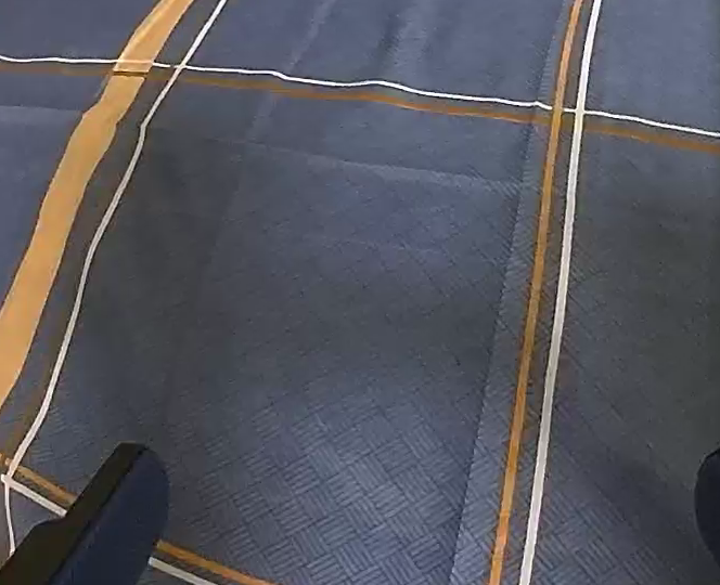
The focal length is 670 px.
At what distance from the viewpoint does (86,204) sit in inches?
11.76

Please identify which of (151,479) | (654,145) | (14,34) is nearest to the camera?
(151,479)

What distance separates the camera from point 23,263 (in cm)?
29.3

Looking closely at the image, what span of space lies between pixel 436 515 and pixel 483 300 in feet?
0.258

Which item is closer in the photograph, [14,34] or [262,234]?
[262,234]

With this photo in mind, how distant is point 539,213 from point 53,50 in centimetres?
30.7

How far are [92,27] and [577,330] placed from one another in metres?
0.327

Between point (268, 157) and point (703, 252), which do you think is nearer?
point (703, 252)

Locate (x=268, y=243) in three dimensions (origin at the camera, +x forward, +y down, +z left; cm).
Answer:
(26.7, -2.0, 3.7)

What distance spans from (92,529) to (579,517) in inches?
6.39

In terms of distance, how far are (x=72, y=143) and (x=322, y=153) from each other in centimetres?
14.1

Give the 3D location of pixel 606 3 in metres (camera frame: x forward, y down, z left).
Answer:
(0.287, -0.141, -0.118)

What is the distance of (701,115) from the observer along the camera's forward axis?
25.1 cm

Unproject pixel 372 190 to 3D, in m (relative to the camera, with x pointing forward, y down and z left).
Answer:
(0.268, -0.041, -0.005)

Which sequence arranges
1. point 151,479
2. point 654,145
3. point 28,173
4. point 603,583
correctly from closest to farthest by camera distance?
point 151,479
point 603,583
point 654,145
point 28,173

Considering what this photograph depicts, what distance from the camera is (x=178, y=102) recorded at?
313 mm

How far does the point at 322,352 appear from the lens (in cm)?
24.3

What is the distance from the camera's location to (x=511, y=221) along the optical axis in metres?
0.249

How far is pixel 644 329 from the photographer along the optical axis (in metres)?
0.220

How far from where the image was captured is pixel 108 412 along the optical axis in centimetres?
25.1

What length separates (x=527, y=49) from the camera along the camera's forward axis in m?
0.284

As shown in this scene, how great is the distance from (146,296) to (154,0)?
197 millimetres

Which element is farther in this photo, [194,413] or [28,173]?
[28,173]
